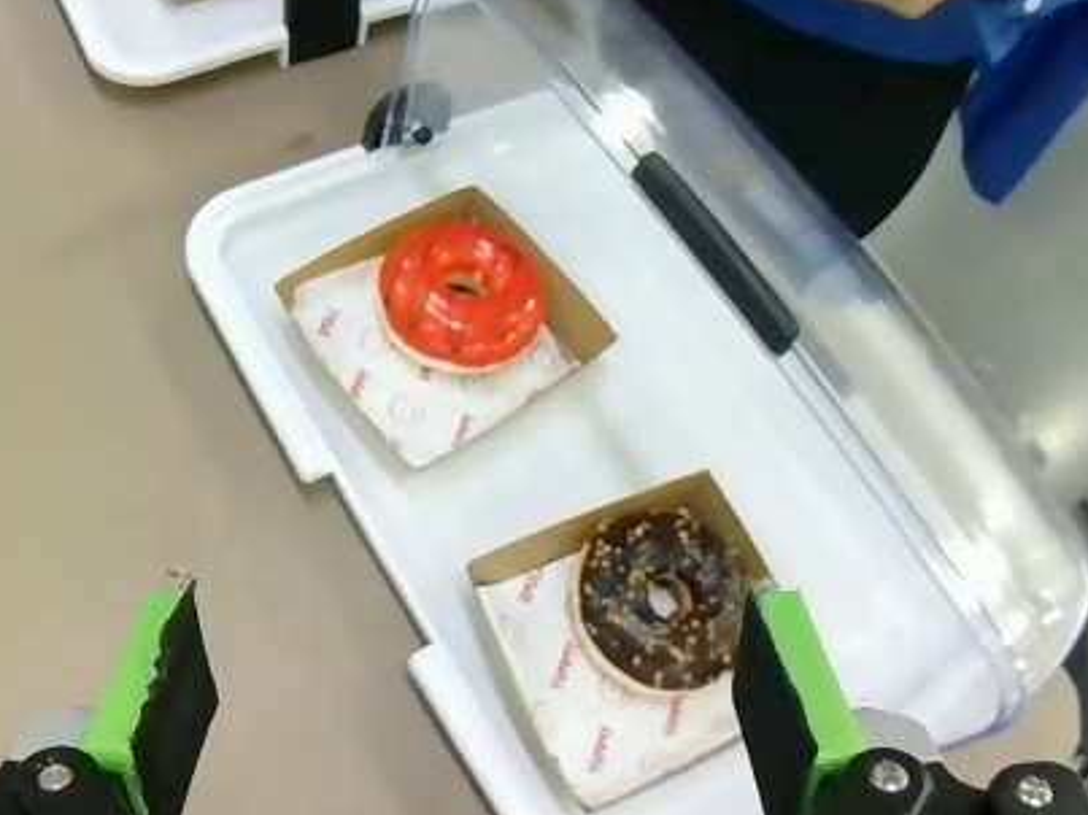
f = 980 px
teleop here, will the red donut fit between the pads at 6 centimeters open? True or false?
false
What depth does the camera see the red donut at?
The depth is 52.4 centimeters.
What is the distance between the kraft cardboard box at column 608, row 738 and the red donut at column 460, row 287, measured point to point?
roughly 24.5 centimeters
